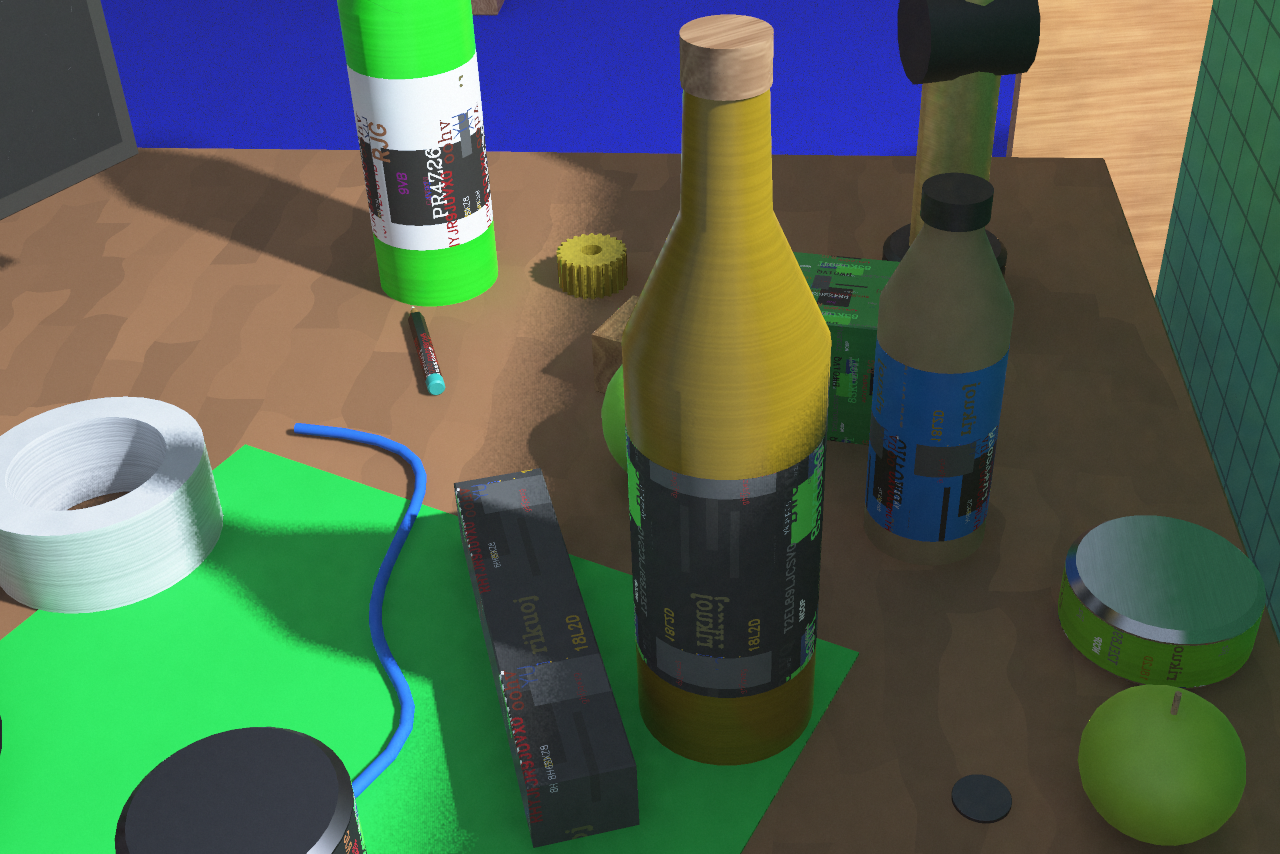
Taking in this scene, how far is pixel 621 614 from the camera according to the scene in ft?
2.273

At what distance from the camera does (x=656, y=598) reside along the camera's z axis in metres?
0.578

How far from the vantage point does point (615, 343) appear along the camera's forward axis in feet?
2.684

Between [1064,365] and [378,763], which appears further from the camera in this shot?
[1064,365]

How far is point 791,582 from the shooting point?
1.864 feet

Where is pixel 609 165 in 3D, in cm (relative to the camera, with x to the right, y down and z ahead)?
(-2.2, -19.1, 108.4)

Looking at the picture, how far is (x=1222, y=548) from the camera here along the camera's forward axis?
26.22 inches

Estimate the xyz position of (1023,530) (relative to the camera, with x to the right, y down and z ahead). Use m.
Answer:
(0.190, 0.051, 0.735)

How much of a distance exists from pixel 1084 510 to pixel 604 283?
333mm

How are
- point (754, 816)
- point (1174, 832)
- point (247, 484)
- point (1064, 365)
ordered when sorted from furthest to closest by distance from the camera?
point (1064, 365) > point (247, 484) > point (754, 816) > point (1174, 832)

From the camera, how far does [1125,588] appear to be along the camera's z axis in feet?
2.122

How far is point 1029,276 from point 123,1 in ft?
9.748

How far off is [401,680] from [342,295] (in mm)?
360

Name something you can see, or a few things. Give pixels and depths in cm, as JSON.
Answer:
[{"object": "can", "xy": [1160, 601], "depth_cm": 63.9}]

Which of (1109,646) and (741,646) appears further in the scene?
(1109,646)

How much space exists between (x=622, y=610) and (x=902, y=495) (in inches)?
5.60

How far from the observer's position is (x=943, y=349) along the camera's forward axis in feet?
2.114

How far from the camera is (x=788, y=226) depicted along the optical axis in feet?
3.279
